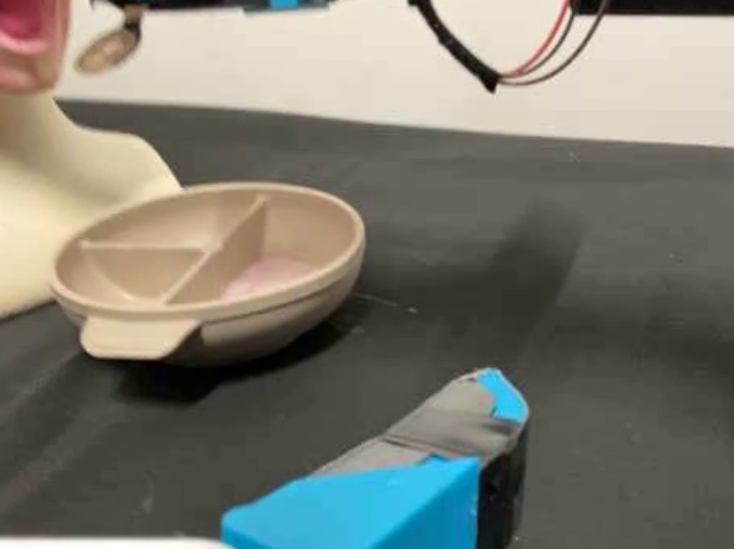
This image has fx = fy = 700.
Which sits in front relative to the camera, the point at [196, 533] or the point at [286, 239]?
The point at [196, 533]
Can you tell how far the point at [217, 366] is from the camera? (in cm)
37.3 cm
Give the depth of the point at [619, 463] relative to the camera. (in cm)
28.8 cm
Tell me how far it is between the point at [196, 533] and the point at [286, 239]. (in cm)
22.0 cm
What's the depth to the point at [331, 349]? (in cm)
37.9 cm
Which is closer to the camera if you compare the point at [685, 217] and the point at [243, 471]?
The point at [243, 471]
How far would I have to move to get from the point at [685, 217] to the point at [331, 349] in a straight line? (in cm)
26.3 cm
